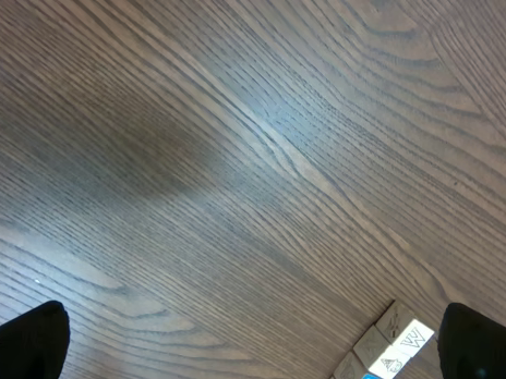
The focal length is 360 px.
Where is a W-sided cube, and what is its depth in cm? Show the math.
Position in the image: (406, 332)
Edges: (390, 343), (415, 317)
Size in pixels = sqrt((415 - 390)**2 + (343 - 317)**2) = 36 px
True size ~ 3.1 cm
Distance = focal length * true size / size in pixels = 360 * 3.1 / 36 = 31.0 cm
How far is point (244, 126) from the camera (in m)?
0.25
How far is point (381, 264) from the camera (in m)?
0.31
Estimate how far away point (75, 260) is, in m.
0.25
